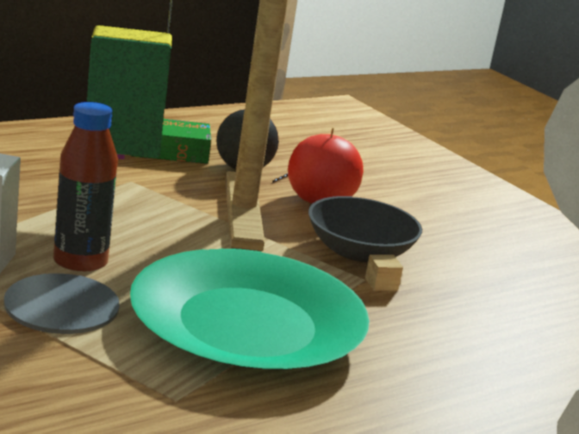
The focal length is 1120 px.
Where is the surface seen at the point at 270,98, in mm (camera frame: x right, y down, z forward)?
(-18, -109, 1028)

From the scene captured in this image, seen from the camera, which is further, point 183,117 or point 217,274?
point 183,117

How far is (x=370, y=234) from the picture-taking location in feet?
3.532

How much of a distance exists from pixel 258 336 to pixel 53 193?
0.306 metres

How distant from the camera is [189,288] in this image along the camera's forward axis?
916mm

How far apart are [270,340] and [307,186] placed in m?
0.271

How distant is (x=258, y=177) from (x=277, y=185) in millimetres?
109

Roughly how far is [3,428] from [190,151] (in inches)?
20.25

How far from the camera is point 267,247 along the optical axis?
102.5 cm

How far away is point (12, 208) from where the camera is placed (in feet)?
2.971

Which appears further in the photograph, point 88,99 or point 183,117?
point 183,117

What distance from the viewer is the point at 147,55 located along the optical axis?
972 millimetres

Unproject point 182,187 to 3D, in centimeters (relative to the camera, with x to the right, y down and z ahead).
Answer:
(-10.8, -3.0, 112.7)

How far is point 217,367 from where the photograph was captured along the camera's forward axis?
826 millimetres

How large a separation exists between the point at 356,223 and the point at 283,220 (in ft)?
0.233

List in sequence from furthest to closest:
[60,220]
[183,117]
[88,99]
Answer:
[183,117] > [88,99] > [60,220]

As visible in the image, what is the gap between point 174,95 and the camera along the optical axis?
1568 mm

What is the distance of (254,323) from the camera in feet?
2.906

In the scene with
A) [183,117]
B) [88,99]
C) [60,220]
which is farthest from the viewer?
[183,117]

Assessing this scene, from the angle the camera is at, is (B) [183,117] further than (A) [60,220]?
Yes

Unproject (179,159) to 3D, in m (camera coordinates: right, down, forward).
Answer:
(-0.117, -0.061, 1.188)

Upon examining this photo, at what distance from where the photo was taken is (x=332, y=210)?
107.5 cm

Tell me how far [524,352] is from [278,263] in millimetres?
217
